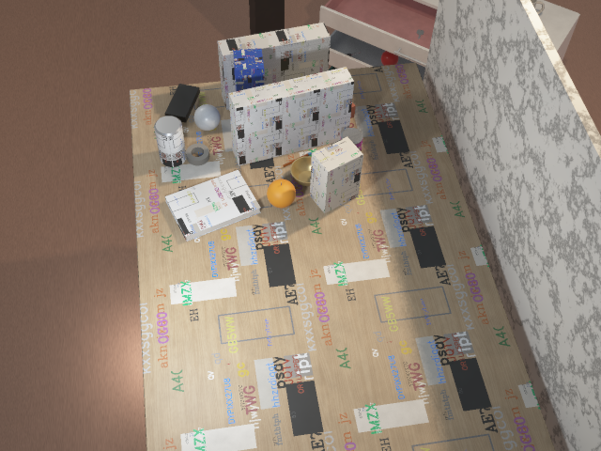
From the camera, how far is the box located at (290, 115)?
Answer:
1.88 m
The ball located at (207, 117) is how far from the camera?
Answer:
1.98 m
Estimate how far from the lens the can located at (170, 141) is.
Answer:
1.87 m
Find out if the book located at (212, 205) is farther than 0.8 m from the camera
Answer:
Yes
